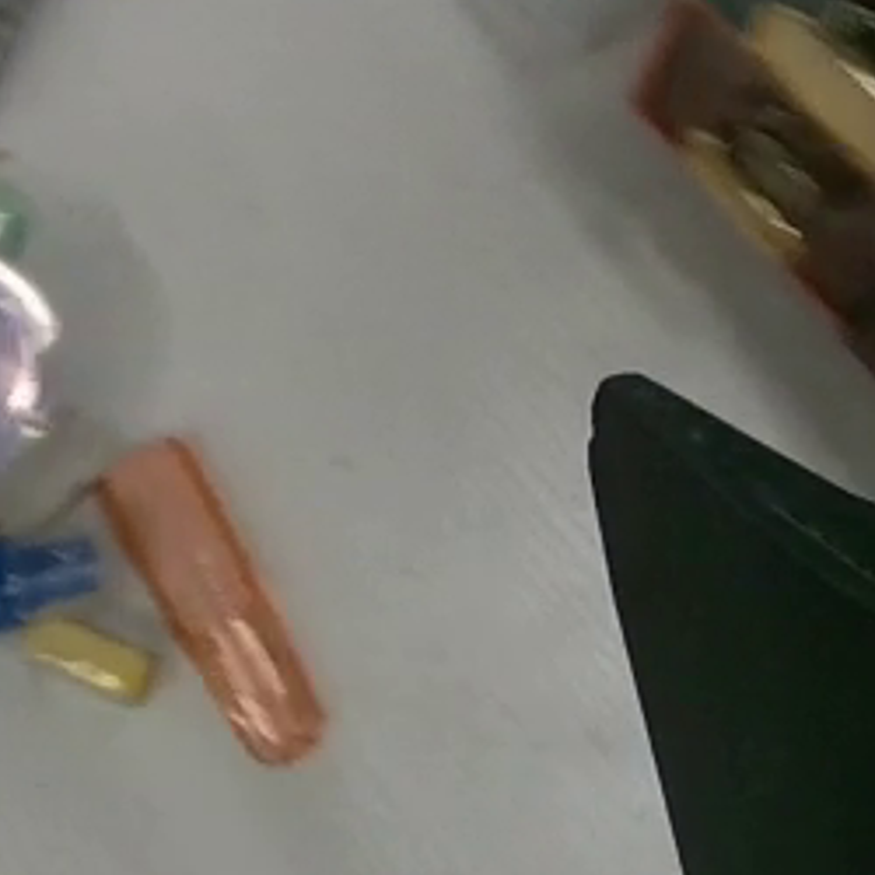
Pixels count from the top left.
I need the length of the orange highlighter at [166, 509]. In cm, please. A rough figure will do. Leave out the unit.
8
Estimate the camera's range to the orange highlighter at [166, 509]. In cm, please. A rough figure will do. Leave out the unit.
35
